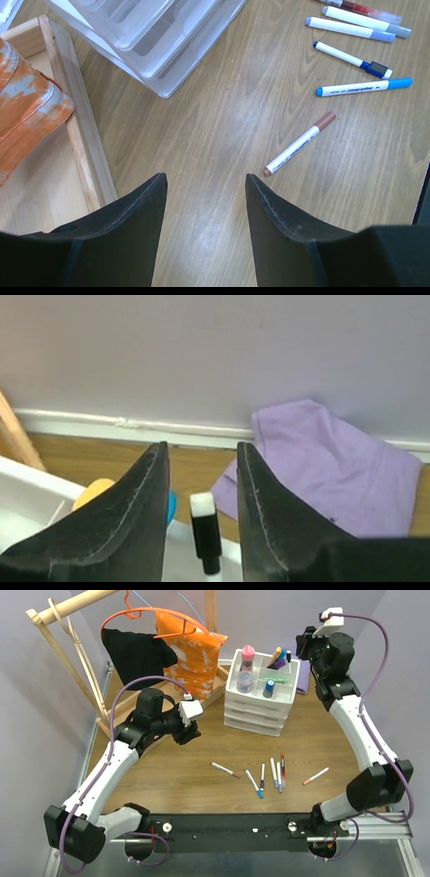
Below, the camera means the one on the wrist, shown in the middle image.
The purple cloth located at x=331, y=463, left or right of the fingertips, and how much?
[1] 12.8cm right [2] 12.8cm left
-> [1]
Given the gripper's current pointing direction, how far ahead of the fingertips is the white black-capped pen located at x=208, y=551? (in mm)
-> 13mm
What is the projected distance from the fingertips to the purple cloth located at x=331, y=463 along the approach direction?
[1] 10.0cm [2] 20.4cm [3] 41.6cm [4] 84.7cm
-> [2]
